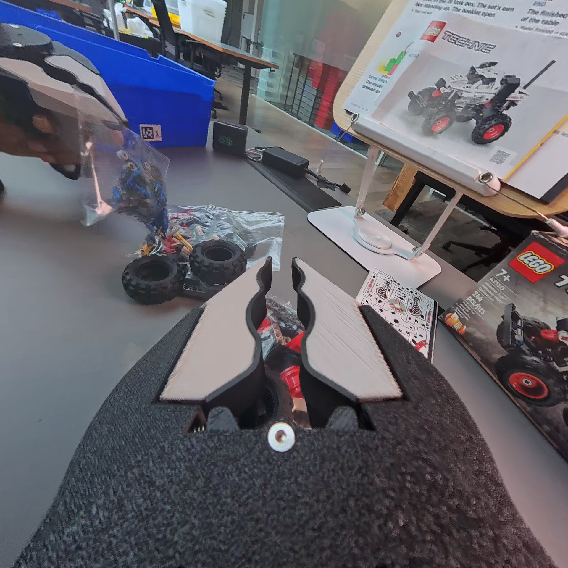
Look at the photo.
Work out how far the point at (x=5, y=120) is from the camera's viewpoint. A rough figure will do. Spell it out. Nine inches.
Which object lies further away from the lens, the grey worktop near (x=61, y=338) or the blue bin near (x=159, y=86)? The blue bin.
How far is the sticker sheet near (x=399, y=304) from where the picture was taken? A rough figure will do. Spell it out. Thirteen inches.
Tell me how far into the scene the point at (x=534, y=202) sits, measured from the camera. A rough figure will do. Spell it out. Nine inches.
